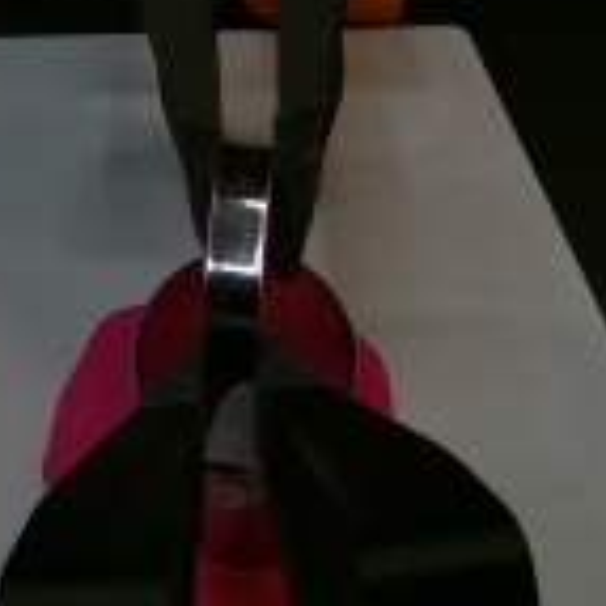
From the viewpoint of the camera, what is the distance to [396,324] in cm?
22.6

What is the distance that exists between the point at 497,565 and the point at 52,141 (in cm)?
22.5

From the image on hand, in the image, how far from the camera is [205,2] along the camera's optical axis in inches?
6.78

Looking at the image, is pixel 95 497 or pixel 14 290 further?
pixel 14 290

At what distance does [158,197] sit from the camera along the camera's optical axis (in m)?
0.244

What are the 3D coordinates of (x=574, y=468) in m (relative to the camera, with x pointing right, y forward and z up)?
(0.079, 0.207, -0.036)

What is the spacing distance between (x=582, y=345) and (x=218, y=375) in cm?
14.7

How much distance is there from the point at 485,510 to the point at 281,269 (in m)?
0.109

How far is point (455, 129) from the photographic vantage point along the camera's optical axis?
284 mm

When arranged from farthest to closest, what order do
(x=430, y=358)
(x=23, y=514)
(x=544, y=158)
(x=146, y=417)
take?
(x=544, y=158) → (x=430, y=358) → (x=23, y=514) → (x=146, y=417)

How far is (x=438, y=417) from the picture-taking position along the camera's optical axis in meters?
0.210

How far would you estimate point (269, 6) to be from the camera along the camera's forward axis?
0.998 feet

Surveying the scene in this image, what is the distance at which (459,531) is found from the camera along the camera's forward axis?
78 millimetres

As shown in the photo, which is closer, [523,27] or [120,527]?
[120,527]

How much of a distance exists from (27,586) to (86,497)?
16 mm

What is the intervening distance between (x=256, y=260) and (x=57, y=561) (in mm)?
67

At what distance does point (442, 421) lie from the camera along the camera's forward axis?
20.9 centimetres

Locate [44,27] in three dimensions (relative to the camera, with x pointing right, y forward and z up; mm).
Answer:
(-121, 294, 97)

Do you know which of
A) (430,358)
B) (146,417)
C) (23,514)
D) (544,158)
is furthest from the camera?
(544,158)

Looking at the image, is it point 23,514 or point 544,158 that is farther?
point 544,158

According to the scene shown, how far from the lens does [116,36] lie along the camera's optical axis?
29.4cm

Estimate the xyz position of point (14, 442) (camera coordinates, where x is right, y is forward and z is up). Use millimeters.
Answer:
(-84, 185, -31)

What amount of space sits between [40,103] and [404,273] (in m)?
0.157
